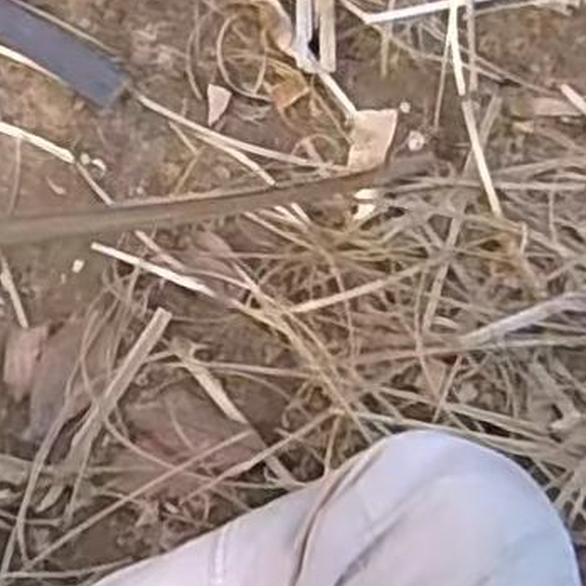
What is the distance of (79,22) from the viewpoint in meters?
0.849

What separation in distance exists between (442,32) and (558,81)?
0.345 feet

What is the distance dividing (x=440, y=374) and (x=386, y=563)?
23.9cm

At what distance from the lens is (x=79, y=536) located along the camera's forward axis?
703mm

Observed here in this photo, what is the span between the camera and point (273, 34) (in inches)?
33.27

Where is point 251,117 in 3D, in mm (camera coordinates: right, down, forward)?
(-34, -145, 831)

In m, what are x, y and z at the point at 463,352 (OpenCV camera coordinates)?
(0.122, 0.041, 0.755)

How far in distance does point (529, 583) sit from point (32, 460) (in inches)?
13.89

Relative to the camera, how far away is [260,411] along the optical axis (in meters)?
0.739

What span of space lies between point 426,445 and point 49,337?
1.022ft

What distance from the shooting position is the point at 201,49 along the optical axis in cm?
84.6

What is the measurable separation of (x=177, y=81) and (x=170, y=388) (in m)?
0.261

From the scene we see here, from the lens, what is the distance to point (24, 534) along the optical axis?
692mm

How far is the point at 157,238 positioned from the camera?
0.783 m

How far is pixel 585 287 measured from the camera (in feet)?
2.528

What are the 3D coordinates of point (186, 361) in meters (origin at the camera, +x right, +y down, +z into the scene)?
(-0.077, 0.048, 0.744)

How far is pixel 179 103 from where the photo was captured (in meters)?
0.828
